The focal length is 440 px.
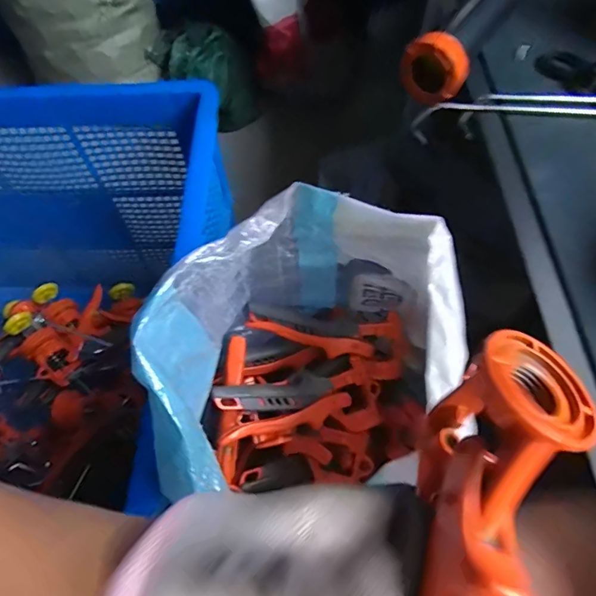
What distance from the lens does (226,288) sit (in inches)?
18.58

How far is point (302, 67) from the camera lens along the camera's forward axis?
1.238 meters

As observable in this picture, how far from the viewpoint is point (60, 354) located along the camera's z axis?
788 millimetres

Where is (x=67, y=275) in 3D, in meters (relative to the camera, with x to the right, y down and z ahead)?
(-0.504, -0.049, 0.965)

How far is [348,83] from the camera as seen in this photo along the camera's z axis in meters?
1.127

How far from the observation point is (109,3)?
1.136 meters

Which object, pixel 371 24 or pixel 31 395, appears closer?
pixel 31 395

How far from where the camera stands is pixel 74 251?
3.009 ft

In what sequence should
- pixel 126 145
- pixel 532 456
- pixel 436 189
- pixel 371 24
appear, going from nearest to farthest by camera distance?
1. pixel 532 456
2. pixel 126 145
3. pixel 436 189
4. pixel 371 24

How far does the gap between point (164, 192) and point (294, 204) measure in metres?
0.461

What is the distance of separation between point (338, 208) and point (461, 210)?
1.674 ft

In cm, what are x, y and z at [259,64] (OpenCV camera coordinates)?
(-11.4, -69.6, 131.8)

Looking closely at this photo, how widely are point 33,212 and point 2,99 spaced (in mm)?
247

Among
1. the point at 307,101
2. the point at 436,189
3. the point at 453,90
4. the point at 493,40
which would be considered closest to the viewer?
the point at 453,90

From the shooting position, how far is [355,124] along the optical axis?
1.154 meters

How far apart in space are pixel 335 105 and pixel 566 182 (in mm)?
875

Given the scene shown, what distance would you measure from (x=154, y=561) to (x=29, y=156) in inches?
28.62

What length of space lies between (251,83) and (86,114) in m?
0.821

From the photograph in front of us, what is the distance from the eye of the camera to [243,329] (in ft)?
1.788

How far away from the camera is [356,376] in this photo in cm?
53.2

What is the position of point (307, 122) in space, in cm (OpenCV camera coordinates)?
(2.7, -48.0, 121.1)

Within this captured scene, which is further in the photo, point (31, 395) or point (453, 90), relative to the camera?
point (31, 395)

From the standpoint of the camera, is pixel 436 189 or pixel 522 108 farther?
pixel 436 189
